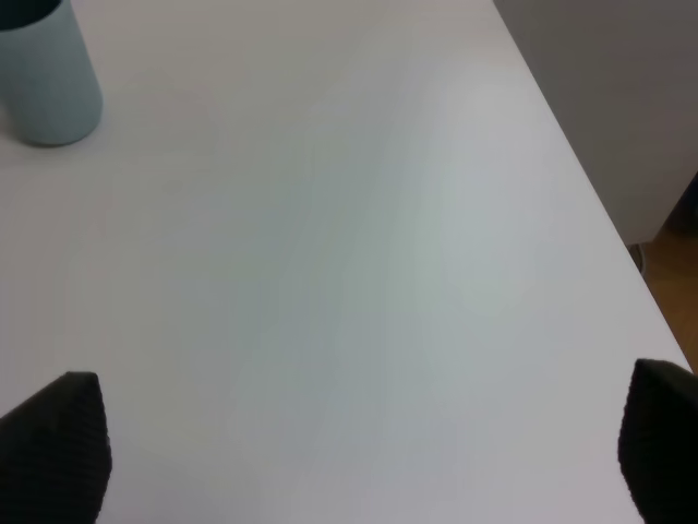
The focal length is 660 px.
How much do I need to move up or down, in my own frame, to center the gripper on the teal cup at pixel (x=44, y=76)?
Answer:
Up: 19 mm
What's the approach-axis offset to the teal cup at pixel (x=44, y=76) from the fingertips?
Answer:
335 mm
how far sideways is the teal cup at pixel (x=44, y=76) from the tool tip
Answer:
Left: 183 mm
